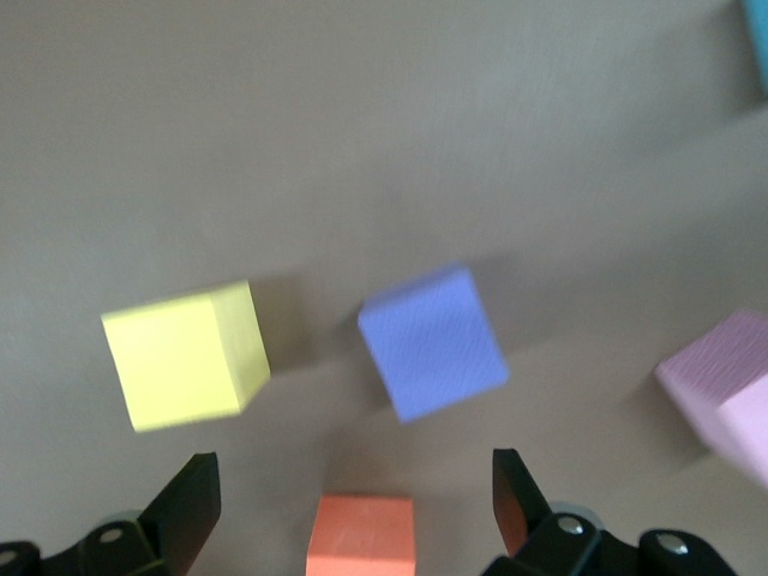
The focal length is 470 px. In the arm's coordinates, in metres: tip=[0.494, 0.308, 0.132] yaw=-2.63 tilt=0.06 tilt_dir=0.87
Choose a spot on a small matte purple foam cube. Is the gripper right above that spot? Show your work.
Small matte purple foam cube: at (715, 378)
Where the gripper would land: (380, 353)
Gap right in the image ≈ 0.193 m
Gap up in the image ≈ -0.006 m
Image right, in the arm's axes = (cos(yaw), sin(yaw)) = (cos(-2.63), sin(-2.63)) = (-0.872, -0.490)
Image up, in the arm's axes = (-sin(yaw), cos(yaw)) = (0.490, -0.872)
Move = gap right × image right + gap up × image up = 0.193 × (-0.872, -0.490) + (-0.006) × (0.490, -0.872) = (-0.171, -0.089) m
New position = tip + move = (0.494, 0.308) + (-0.171, -0.089) = (0.323, 0.219) m
Distance to move = √((-0.171)² + (-0.089)²) = 0.193 m
Lined up (within 0.02 m)? 0.193 ≥ 0.02, so no
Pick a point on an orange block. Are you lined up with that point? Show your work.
Orange block: at (364, 533)
Where the gripper would land: (380, 353)
Gap right in the image ≈ -0.010 m
Gap up in the image ≈ -0.110 m
Image right, in the arm's axes = (cos(yaw), sin(yaw)) = (cos(-2.63), sin(-2.63)) = (-0.872, -0.490)
Image up, in the arm's axes = (-sin(yaw), cos(yaw)) = (0.490, -0.872)
Move = gap right × image right + gap up × image up = -0.010 × (-0.872, -0.490) + (-0.110) × (0.490, -0.872) = (-0.045, 0.101) m
New position = tip + move = (0.494, 0.308) + (-0.045, 0.101) = (0.449, 0.409) m
Distance to move = √((-0.045)² + 0.101²) = 0.111 m
Lined up (within 0.02 m)? 0.111 ≥ 0.02, so no
